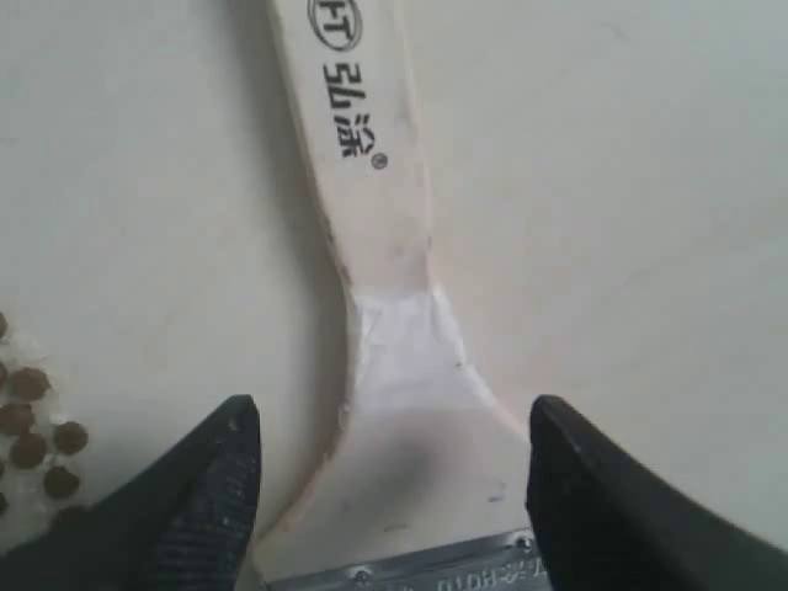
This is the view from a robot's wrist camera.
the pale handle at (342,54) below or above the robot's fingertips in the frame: above
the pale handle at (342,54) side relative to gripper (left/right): left
